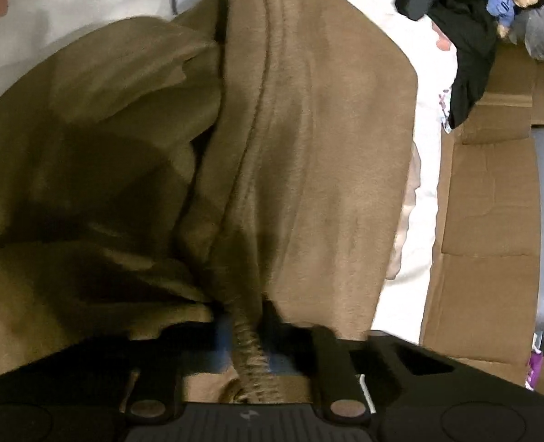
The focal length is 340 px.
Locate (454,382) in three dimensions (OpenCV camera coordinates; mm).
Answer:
(42, 36, 63)

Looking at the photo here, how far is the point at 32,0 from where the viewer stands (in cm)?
13.0

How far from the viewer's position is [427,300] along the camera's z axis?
58.2 centimetres

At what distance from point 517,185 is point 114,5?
76.7 cm

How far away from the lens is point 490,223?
60.8cm

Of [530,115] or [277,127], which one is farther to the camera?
[530,115]

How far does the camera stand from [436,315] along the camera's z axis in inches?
23.09

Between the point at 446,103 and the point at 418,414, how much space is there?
0.741m

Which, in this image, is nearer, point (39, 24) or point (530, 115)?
point (39, 24)

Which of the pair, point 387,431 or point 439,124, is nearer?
point 387,431

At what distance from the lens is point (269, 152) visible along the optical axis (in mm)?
150

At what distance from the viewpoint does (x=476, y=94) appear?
66.5 cm

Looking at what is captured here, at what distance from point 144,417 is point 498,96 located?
95.1cm

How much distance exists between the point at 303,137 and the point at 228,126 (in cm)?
3.4

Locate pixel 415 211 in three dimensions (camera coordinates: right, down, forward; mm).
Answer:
(215, -15, 483)

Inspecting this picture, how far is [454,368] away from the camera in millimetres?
69

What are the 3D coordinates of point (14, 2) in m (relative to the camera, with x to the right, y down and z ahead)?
(-0.144, -0.128, 0.122)

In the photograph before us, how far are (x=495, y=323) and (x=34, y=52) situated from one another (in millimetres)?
707

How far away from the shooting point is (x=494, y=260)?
56.3cm

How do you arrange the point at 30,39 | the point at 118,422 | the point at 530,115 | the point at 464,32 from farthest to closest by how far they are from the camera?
1. the point at 530,115
2. the point at 464,32
3. the point at 30,39
4. the point at 118,422

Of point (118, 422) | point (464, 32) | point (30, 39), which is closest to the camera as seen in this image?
point (118, 422)

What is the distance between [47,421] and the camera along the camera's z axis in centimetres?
4.4

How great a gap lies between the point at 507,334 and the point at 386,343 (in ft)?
1.895
